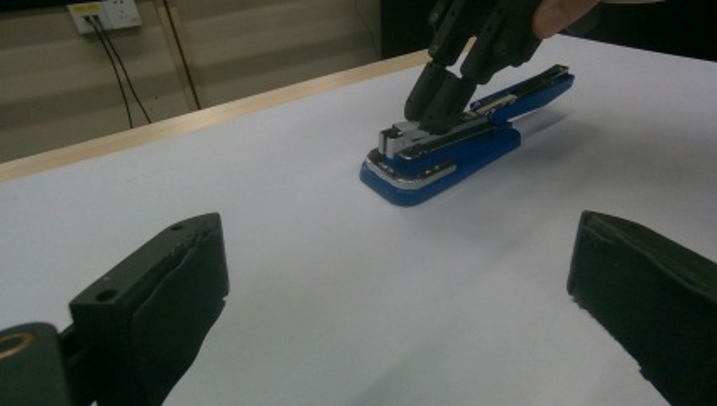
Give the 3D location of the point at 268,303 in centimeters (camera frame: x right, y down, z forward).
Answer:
(-4.7, 5.1, 18.8)

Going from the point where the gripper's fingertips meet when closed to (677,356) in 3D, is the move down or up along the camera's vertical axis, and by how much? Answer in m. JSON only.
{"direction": "down", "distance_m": 0.020}

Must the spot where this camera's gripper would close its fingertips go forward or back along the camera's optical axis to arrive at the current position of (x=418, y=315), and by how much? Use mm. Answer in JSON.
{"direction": "forward", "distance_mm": 64}

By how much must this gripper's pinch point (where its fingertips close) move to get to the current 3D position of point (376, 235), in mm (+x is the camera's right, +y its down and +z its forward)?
(1, 12, 109)

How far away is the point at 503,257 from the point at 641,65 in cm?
39.9

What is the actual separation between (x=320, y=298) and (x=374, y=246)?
46 mm

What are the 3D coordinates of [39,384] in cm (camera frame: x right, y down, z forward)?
(-4.0, 2.3, 4.6)

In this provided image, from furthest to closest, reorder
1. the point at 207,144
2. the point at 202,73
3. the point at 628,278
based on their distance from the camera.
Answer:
the point at 202,73 > the point at 207,144 > the point at 628,278

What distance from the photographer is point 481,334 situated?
0.169 m

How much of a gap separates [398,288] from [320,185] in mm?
107

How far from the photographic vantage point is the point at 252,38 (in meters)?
1.398

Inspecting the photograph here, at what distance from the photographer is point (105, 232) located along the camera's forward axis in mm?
236

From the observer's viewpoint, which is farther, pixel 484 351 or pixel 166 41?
pixel 166 41

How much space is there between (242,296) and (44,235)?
0.151 m

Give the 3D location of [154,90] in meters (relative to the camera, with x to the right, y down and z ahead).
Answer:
(-0.709, -0.392, 1.266)

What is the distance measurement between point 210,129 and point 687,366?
356 mm

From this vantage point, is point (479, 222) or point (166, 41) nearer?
point (479, 222)

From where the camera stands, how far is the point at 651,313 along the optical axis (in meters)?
0.070

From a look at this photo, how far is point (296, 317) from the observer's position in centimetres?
18.0

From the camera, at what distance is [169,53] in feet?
4.093

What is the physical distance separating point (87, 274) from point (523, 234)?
0.836 ft

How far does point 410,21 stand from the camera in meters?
1.303

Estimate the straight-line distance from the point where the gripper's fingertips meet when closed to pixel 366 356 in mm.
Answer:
78

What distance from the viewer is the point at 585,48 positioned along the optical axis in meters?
0.493

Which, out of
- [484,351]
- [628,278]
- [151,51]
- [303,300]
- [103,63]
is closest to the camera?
[628,278]

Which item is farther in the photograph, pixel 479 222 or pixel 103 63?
pixel 103 63

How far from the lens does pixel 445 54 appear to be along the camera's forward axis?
0.250m
